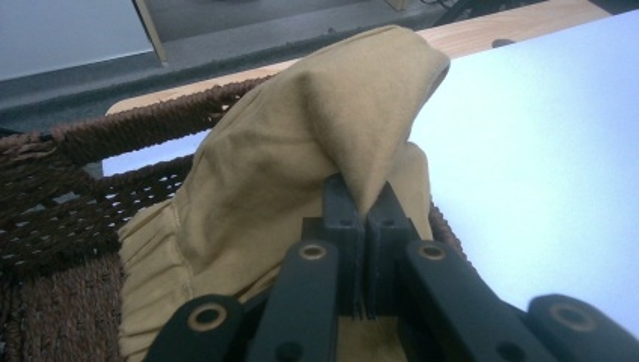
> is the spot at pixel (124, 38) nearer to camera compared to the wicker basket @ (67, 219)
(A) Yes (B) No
B
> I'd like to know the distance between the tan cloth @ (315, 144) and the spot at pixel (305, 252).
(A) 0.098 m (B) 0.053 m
B
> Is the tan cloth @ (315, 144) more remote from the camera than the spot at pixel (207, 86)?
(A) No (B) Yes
A
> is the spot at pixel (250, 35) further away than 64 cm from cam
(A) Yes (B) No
A
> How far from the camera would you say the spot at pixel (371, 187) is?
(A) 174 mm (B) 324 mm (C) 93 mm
C
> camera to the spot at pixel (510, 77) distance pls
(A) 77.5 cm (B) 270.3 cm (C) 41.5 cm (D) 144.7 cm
C
